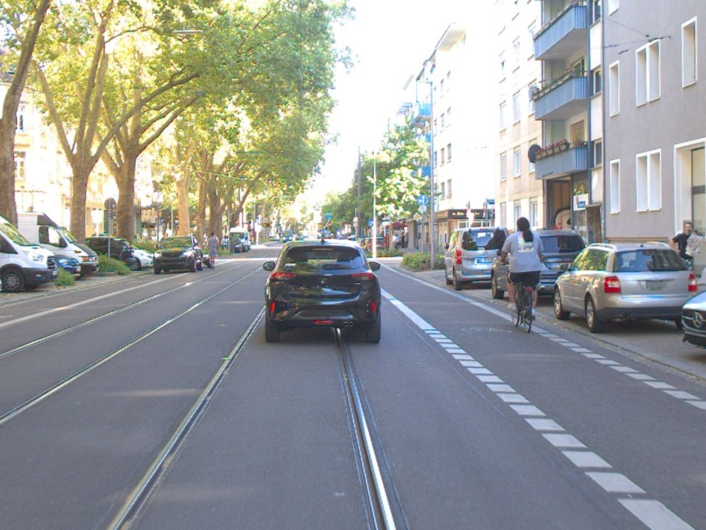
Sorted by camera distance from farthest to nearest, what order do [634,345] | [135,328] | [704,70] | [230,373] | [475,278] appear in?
[475,278]
[704,70]
[135,328]
[634,345]
[230,373]

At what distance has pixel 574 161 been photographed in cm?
4094

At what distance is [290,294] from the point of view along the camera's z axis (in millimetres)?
14071

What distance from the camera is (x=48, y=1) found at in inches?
1303

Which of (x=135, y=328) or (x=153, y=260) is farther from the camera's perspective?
(x=153, y=260)

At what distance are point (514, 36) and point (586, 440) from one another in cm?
4907

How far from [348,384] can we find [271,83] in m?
36.6

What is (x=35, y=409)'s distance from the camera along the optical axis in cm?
906

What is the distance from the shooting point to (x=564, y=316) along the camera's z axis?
20.1 m

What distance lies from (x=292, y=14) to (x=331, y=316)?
3422cm

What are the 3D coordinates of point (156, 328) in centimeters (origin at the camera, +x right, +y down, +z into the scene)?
(-337, 102, 1740)

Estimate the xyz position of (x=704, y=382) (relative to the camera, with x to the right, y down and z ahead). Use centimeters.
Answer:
(412, 131, 1207)

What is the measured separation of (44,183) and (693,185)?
194 ft

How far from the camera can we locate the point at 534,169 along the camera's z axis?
51.4m

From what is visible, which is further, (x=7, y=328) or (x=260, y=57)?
(x=260, y=57)

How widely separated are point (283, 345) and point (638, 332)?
20.8 ft

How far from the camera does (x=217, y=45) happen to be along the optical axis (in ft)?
142

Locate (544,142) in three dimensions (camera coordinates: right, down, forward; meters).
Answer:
(9.10, -5.55, 48.32)

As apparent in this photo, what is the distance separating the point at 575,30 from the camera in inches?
1616

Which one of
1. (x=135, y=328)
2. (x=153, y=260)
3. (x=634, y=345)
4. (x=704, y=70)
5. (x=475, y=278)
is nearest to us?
(x=634, y=345)

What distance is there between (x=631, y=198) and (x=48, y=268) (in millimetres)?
19343

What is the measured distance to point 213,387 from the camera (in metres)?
10.6

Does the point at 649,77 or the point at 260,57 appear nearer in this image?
the point at 649,77
